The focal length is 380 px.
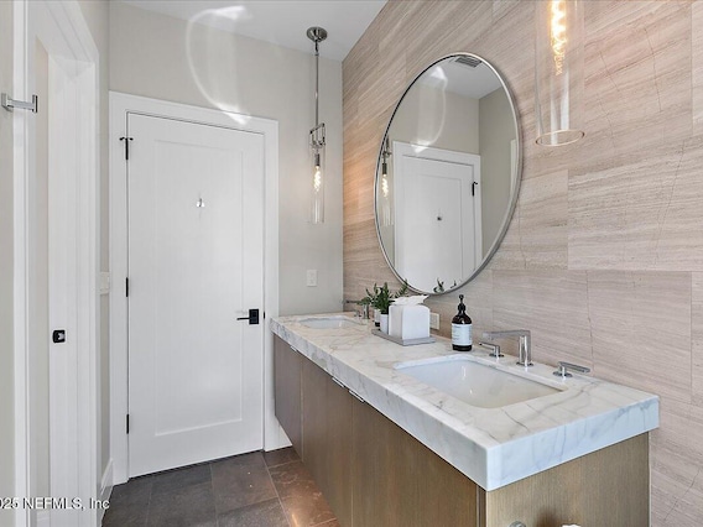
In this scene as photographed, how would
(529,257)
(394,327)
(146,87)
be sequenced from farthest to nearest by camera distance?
(146,87) > (394,327) > (529,257)

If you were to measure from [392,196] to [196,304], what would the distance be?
139 centimetres

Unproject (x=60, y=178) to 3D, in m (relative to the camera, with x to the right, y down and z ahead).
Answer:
(-1.29, -0.38, 1.75)

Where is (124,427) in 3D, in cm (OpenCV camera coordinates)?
(-130, 95, 225)

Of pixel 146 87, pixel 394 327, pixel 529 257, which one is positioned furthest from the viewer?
pixel 146 87

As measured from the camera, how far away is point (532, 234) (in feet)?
4.24

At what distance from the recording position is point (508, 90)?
138 cm

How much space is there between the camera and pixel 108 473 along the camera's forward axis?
210 centimetres

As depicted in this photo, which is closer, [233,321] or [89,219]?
[89,219]

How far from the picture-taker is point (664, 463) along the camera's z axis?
0.92 metres

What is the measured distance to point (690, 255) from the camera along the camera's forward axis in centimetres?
88

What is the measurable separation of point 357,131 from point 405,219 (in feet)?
3.03

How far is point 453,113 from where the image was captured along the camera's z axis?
1.67 metres

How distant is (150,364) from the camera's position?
2316 mm

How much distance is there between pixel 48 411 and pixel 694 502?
2325 millimetres

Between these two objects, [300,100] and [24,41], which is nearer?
[24,41]

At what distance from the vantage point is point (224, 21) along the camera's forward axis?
94.9 inches

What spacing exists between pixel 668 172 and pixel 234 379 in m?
2.42

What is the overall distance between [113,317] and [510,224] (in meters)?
2.18

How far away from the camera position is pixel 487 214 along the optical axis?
4.82ft

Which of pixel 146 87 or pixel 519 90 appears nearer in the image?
pixel 519 90

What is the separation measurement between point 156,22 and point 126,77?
0.40 metres

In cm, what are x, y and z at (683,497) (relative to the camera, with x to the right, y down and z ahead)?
(81, 57, 89)
